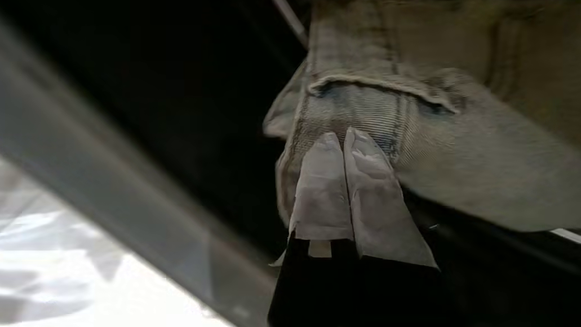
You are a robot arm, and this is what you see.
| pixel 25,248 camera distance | 507 millimeters |
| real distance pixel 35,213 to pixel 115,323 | 192 millimeters |
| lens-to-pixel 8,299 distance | 485 millimeters |
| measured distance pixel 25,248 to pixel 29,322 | 95 millimeters |
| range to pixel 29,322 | 479 millimeters |
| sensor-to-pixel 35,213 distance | 523 millimeters |
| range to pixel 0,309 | 480 millimeters |
